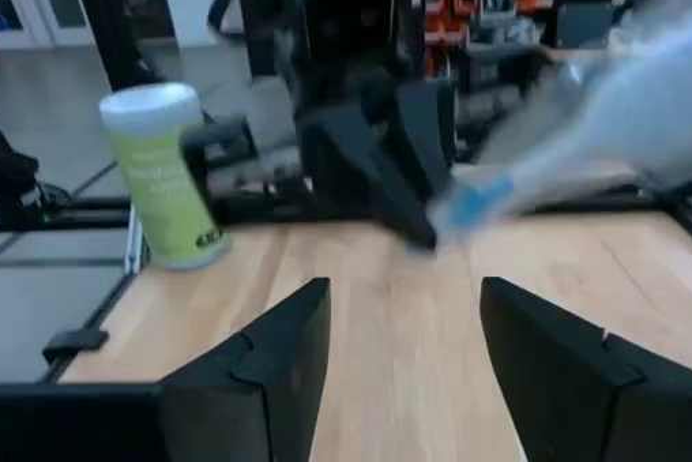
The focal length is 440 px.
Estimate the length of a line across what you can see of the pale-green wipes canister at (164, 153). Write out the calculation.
Physical size ≈ 22.2 cm
Endpoints: (143, 86), (199, 264)
Apparent size = √((199 - 143)² + (264 - 86)²) = 187 px
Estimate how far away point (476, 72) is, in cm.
23.4
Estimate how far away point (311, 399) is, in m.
0.08
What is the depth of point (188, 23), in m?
4.98
